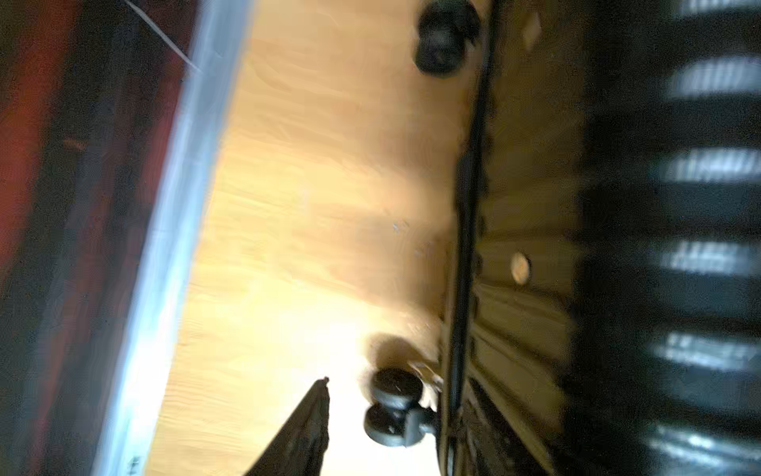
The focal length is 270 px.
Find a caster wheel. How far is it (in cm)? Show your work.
Location: (394, 387)
Endpoints: (371, 381), (420, 397)
Size in pixels = sqrt((420 - 371)**2 + (397 - 381)**2) = 52 px
Physical size ~ 4.6 cm
Distance from the camera = focal length * physical size / size in pixels = 270 * 4.6 / 52 = 23.9 cm
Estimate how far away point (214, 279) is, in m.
0.27
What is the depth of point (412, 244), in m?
0.28
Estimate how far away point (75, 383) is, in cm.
24.8
